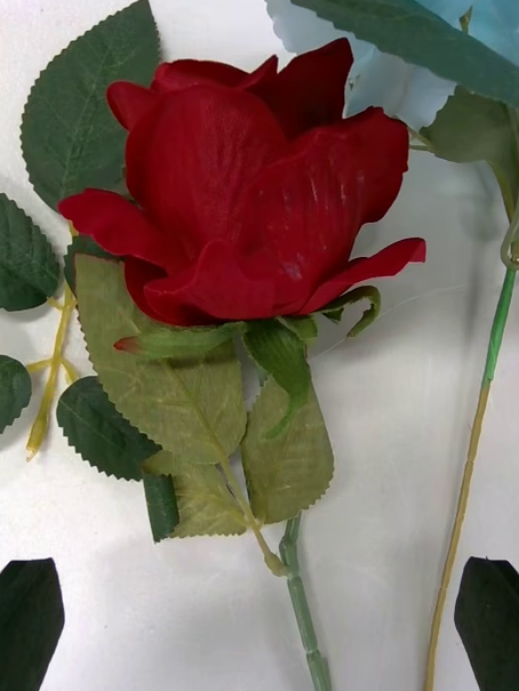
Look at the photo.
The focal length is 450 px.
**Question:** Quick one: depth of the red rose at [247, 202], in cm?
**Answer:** about 9.7 centimetres

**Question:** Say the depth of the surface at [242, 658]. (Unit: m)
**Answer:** about 0.160 metres

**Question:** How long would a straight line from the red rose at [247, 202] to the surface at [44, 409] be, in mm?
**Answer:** about 100 millimetres

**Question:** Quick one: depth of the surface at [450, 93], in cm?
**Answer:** about 11.9 centimetres

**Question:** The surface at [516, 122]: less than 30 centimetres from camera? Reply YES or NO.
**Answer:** YES

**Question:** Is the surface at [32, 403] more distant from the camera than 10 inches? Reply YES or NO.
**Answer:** NO

